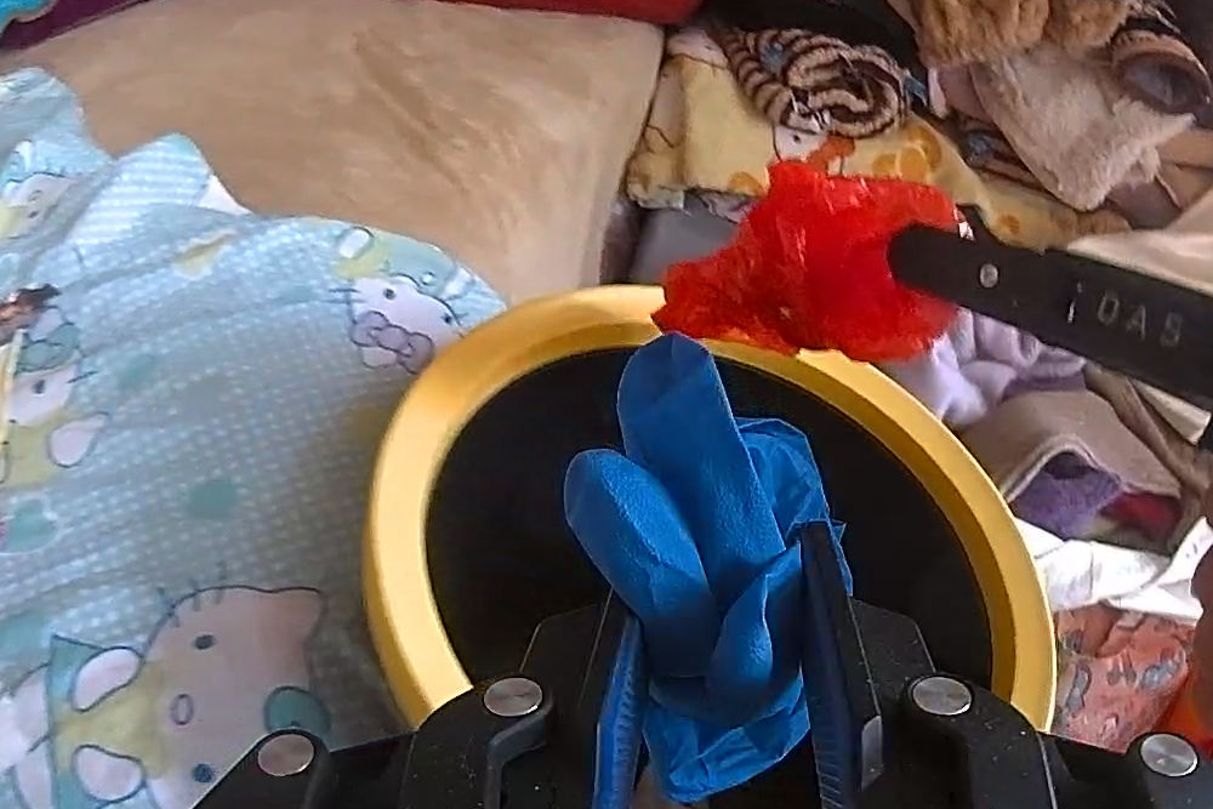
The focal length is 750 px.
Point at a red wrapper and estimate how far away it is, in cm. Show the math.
Pixel: (802, 273)
Edges: (798, 349), (826, 174)
Size in the image = sqrt((826 - 798)^2 + (349 - 174)^2) = 177 px
Actual size: about 5.4 cm
Depth = focal length * actual size / size in the image = 750 * 5.4 / 177 = 22.9 cm
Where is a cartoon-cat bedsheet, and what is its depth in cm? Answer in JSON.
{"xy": [216, 366], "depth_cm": 25.9}
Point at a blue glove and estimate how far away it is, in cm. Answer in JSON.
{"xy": [688, 519], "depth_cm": 10.7}
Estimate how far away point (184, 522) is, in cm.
21.3
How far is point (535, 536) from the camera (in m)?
0.269
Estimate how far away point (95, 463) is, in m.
0.210
